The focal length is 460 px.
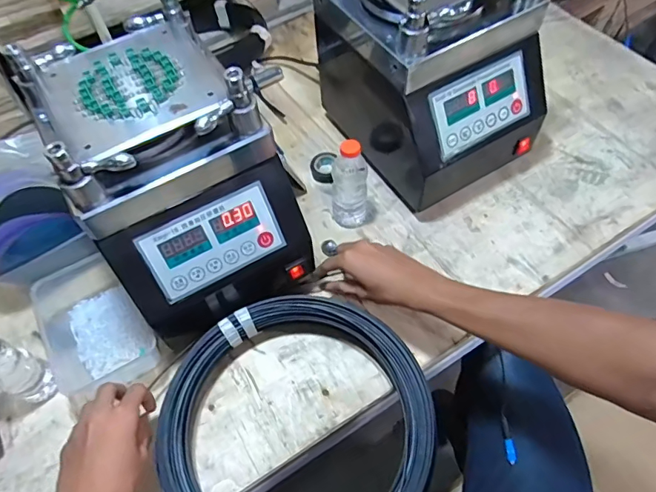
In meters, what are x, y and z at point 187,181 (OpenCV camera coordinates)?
(-0.149, -0.067, 0.491)

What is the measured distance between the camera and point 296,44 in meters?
0.961

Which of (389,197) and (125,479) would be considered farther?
(389,197)

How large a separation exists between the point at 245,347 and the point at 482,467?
0.340m

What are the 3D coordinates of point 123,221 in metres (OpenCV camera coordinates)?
(-0.213, -0.024, 0.481)

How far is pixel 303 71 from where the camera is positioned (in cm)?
91.4

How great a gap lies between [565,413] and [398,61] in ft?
1.689

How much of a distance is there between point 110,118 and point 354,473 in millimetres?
1123

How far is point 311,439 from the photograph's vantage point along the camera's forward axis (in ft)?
1.808

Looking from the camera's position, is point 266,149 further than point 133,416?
Yes

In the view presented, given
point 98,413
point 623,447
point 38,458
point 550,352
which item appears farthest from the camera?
point 623,447

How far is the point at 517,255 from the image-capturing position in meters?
0.676

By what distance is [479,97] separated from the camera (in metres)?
0.624

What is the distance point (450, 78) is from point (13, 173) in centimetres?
60.5

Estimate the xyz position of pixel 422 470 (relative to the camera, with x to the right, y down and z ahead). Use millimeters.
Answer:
(100, 241, 485)

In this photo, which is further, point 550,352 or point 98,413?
point 98,413

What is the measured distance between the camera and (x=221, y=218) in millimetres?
529

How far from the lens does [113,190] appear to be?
1.520 feet

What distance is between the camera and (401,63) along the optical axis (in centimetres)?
55.6

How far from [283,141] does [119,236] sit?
15.72 inches

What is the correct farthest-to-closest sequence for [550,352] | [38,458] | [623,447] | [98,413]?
1. [623,447]
2. [38,458]
3. [98,413]
4. [550,352]

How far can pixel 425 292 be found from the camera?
1.673 feet

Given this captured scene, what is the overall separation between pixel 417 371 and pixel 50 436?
18.31 inches
